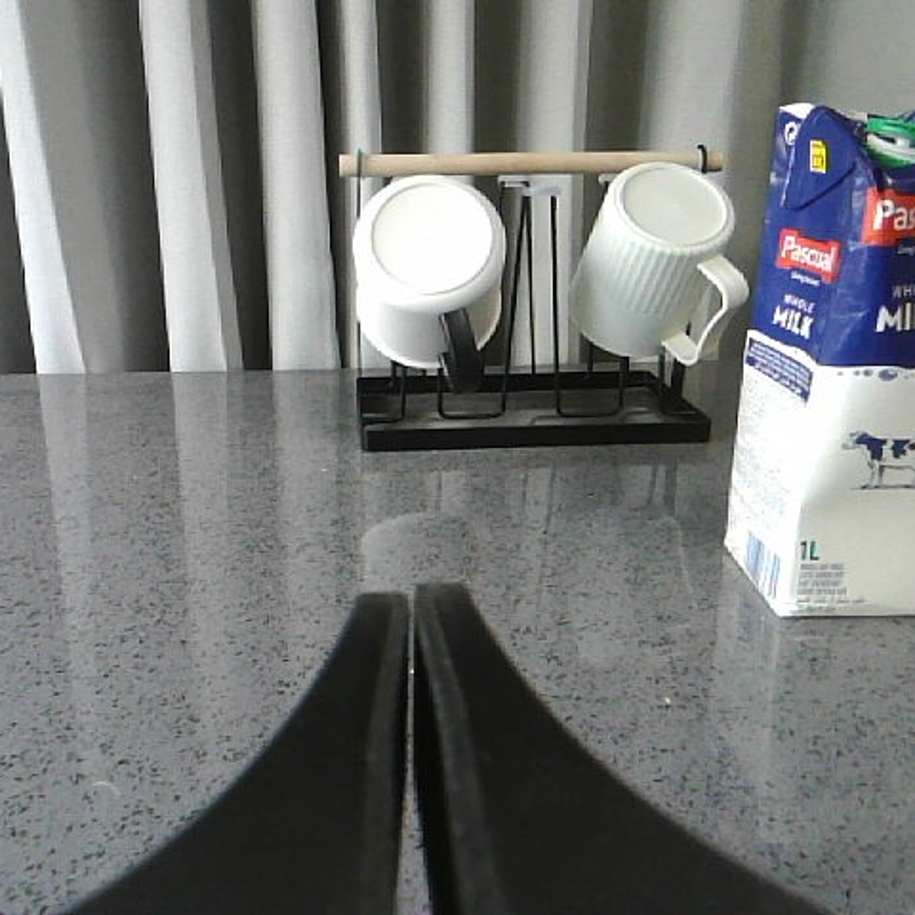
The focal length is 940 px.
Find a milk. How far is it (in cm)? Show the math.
Pixel: (864, 363)
Edge pixels: (843, 615), (897, 117)
Span in pixels = √((897 − 843)² + (615 − 117)²) = 501 px
Actual span ≈ 19.5 cm
Depth = focal length × actual span ÷ span in pixels = 940 × 19.5 ÷ 501 = 36.6 cm
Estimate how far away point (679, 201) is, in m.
0.543
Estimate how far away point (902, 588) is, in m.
0.382
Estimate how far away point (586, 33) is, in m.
0.702
